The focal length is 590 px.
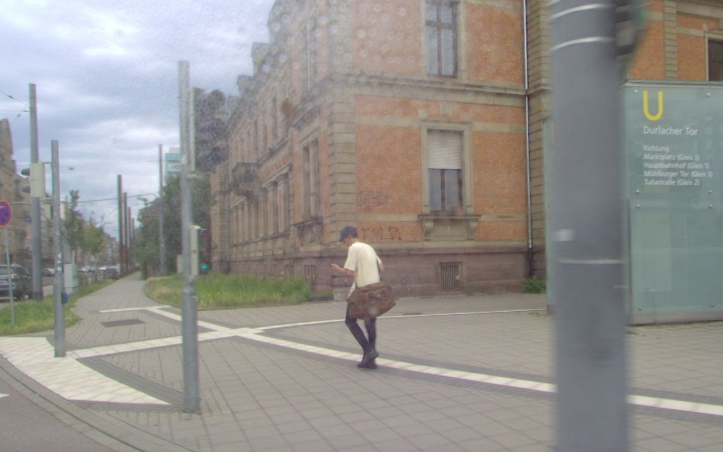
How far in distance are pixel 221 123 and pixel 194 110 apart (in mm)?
280

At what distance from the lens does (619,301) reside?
299cm

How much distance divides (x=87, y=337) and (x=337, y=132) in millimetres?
9198

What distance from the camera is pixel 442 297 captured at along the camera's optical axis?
1819 cm

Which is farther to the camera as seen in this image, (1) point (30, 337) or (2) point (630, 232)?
(1) point (30, 337)

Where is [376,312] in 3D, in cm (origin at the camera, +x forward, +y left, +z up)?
(717, -18, -102)

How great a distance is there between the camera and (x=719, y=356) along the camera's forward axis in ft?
24.4

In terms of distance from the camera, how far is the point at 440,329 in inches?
420

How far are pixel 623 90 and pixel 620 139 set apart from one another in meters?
0.25

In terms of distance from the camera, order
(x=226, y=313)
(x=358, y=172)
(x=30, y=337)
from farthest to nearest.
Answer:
(x=358, y=172) → (x=226, y=313) → (x=30, y=337)

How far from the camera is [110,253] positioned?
56.0 metres

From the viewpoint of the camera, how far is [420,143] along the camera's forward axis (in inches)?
740

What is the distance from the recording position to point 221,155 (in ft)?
18.8

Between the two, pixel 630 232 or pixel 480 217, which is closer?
pixel 630 232

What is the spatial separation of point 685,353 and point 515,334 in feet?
8.64

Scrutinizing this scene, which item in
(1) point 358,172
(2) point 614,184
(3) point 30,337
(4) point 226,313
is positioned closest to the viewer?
(2) point 614,184

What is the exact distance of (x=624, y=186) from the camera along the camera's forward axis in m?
3.06

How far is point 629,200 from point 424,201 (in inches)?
617

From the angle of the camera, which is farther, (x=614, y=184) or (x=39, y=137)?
(x=39, y=137)

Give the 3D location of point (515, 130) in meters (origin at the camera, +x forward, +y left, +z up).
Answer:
(20.06, -5.20, 3.08)

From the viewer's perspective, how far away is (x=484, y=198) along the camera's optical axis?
1949 cm

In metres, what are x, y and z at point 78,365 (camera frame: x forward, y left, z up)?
(8.52, 4.19, -1.98)

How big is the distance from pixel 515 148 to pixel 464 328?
35.4 feet
